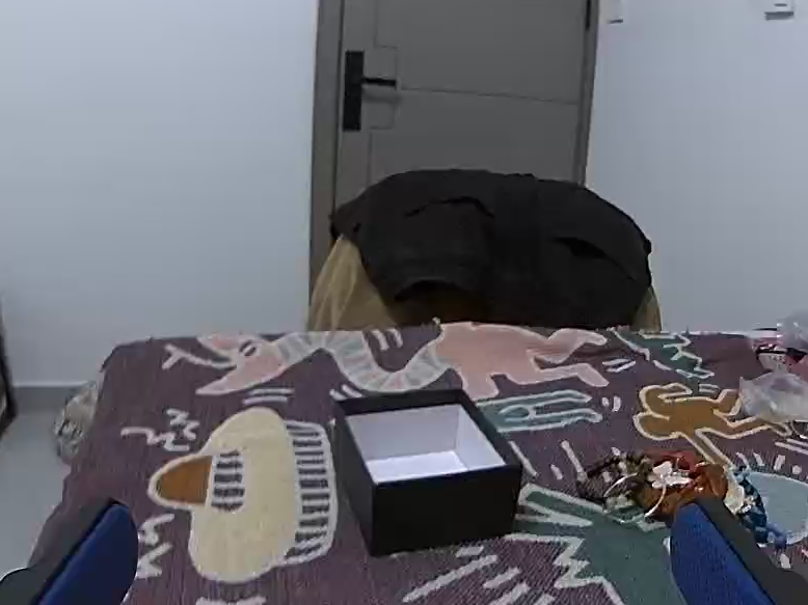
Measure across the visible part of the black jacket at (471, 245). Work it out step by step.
Actual size ≈ 48.1 cm
Edges: (333, 233), (647, 261)
Apparent size = √((647 − 333)² + (261 − 233)²) = 315 px
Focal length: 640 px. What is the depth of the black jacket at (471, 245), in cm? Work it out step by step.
Depth = focal length × actual size ÷ apparent size = 640 × 48.1 ÷ 315 = 97.7 cm
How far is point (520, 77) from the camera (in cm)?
187.4
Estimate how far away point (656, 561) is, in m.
0.393
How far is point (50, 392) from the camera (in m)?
1.867
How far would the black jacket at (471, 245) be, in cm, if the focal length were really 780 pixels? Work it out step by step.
Depth = focal length × actual size ÷ apparent size = 780 × 48.1 ÷ 315 = 119.1 cm
